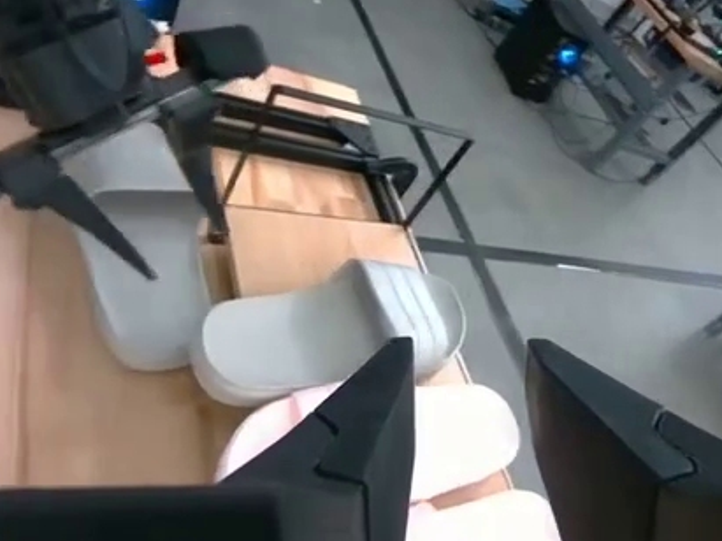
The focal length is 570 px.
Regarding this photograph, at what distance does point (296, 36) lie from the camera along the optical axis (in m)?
2.662

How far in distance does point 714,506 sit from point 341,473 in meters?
0.036

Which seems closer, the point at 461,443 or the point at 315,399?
the point at 315,399

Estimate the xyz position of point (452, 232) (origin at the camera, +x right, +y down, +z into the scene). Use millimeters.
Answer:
(367, -150, 2250)

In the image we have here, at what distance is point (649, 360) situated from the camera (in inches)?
91.12

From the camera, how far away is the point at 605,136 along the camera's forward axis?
3354mm

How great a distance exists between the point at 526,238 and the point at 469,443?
2.146 metres

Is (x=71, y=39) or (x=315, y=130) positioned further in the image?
(x=315, y=130)

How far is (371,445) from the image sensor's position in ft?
0.222

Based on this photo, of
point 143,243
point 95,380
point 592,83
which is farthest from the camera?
point 592,83

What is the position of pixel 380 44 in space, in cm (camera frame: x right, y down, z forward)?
(10.8, -118.2, 299.0)

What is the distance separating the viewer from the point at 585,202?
294.9cm

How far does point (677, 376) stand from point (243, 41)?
2536 mm

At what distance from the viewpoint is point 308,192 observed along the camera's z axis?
66.1cm

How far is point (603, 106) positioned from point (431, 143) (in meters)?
1.385

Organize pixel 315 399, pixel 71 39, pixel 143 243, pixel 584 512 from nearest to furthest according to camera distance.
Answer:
pixel 584 512 → pixel 71 39 → pixel 315 399 → pixel 143 243

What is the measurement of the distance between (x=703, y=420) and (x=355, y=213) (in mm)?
2209

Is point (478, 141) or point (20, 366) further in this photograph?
point (478, 141)

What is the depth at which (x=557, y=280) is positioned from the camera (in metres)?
2.376

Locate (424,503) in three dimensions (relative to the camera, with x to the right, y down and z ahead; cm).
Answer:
(4.3, 15.4, 38.0)

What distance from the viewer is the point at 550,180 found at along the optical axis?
2.926m

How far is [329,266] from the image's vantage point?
1.783ft

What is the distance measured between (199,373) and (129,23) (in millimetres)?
220
